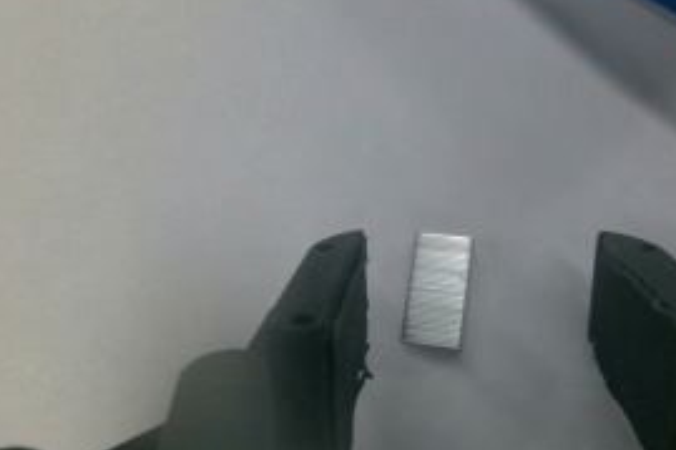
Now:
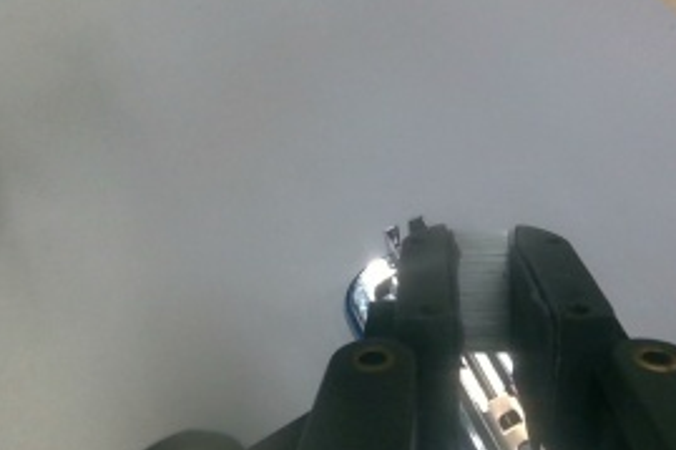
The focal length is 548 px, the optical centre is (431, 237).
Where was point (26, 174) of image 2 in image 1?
out of view
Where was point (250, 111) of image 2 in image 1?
out of view
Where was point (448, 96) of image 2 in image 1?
out of view
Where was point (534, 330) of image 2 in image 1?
on the gripper
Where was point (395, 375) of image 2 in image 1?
on the gripper
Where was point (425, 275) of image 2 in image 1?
on the gripper
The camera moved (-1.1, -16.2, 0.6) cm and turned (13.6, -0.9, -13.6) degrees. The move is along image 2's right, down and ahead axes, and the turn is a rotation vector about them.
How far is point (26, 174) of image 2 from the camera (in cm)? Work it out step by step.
Same point in image 1: out of view, so can't triangulate
Depth ≈ 25.6 cm
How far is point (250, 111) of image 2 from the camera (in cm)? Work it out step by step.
Same point in image 1: out of view, so can't triangulate
Depth ≈ 27.0 cm
